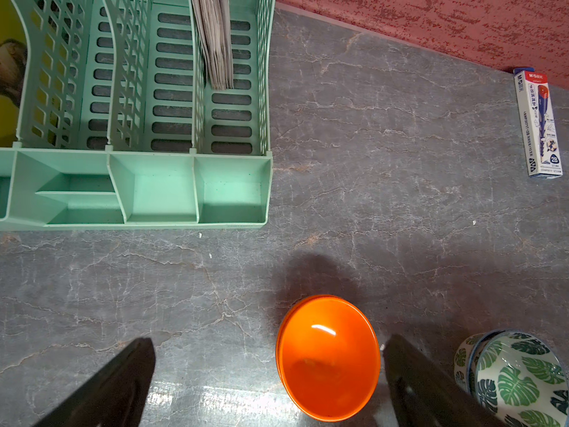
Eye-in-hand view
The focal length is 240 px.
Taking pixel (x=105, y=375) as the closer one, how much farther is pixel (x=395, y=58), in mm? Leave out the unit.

359

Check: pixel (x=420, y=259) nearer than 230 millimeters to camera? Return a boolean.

false

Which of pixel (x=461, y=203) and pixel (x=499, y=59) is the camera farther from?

pixel (x=499, y=59)

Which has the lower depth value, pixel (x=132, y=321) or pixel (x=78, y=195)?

pixel (x=78, y=195)

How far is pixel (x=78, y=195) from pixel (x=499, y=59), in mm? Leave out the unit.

722

